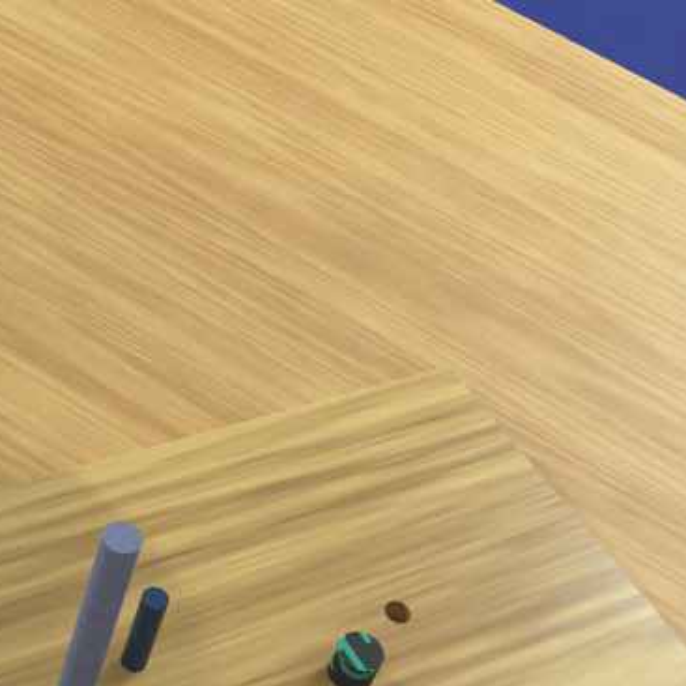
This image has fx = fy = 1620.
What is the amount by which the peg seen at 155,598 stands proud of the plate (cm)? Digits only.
2
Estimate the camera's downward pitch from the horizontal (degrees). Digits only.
40
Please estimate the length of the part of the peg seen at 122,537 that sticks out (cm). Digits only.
5
